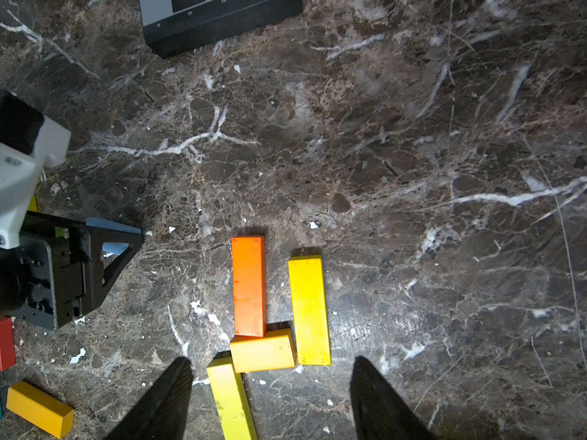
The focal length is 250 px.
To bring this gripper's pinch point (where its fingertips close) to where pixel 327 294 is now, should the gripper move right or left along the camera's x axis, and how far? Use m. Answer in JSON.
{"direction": "right", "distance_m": 0.040}

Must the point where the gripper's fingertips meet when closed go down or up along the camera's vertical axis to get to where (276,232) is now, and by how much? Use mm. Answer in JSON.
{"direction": "up", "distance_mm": 41}

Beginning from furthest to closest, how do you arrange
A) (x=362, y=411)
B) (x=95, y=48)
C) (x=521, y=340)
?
1. (x=95, y=48)
2. (x=521, y=340)
3. (x=362, y=411)

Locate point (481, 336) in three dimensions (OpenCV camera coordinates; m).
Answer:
(0.155, 0.090, 0.221)

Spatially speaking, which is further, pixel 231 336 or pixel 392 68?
pixel 231 336

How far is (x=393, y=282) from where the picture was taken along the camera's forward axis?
22.7cm

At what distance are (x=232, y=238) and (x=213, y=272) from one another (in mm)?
47

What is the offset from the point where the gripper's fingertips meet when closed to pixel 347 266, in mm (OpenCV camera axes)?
(57, -12, 138)

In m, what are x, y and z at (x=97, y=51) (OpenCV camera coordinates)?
(-0.216, -0.173, 0.252)

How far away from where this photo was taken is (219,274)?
248 mm

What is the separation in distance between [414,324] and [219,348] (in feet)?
0.62

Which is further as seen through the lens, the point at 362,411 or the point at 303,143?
the point at 303,143

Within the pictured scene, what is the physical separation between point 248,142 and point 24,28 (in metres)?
0.31

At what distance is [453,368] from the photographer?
22.4 centimetres

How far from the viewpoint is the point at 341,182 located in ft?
0.75

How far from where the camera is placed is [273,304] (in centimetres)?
24.2

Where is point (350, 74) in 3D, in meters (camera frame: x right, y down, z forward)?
(0.048, -0.117, 0.223)

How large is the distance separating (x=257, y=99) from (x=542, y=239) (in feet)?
0.85

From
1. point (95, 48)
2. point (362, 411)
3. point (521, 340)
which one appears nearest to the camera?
point (362, 411)

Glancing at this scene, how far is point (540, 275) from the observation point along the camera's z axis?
0.21m

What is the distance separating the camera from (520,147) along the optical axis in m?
0.21

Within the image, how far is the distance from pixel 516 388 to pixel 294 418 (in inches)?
7.51

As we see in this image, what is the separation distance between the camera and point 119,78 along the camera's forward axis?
25.1 centimetres

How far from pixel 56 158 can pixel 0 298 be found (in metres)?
0.09

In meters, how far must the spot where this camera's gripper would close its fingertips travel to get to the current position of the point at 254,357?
0.16

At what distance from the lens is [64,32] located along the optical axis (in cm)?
25.6
